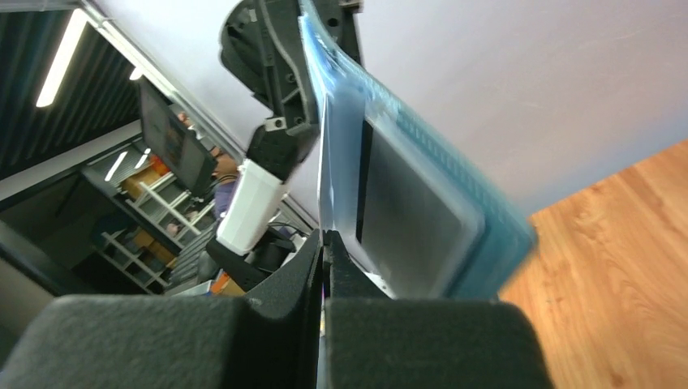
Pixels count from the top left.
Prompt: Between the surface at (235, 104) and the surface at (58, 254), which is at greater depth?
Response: the surface at (58, 254)

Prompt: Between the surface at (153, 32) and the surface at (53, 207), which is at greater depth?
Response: the surface at (53, 207)

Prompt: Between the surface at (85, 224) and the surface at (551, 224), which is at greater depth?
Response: the surface at (85, 224)

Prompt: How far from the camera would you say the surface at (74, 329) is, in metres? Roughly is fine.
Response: 0.03 m

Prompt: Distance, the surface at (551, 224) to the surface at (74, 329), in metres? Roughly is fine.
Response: 0.70 m

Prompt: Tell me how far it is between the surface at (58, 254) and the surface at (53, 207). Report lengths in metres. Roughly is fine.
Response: 0.55 m

